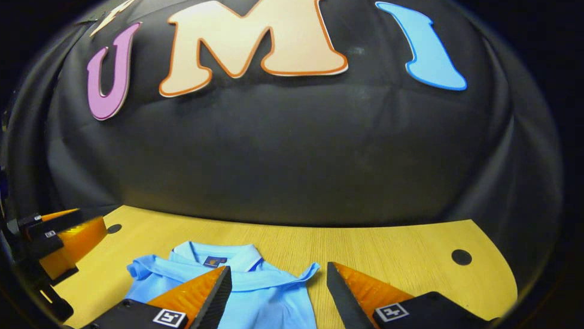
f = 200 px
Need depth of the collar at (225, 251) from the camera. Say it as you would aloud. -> three hundred twelve millimetres
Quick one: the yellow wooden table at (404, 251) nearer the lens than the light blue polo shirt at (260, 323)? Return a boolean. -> false
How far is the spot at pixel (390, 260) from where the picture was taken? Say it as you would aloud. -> two hundred seventy-two millimetres
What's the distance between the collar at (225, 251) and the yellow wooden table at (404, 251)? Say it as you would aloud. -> three hundred forty-six millimetres
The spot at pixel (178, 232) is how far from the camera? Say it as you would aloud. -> three hundred sixty-seven millimetres
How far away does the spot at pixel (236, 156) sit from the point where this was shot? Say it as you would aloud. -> three hundred fifty-two millimetres
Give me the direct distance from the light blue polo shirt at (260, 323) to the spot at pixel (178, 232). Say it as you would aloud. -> three hundred seventeen millimetres
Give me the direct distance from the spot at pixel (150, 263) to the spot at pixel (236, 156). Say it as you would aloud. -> two hundred eighty-six millimetres
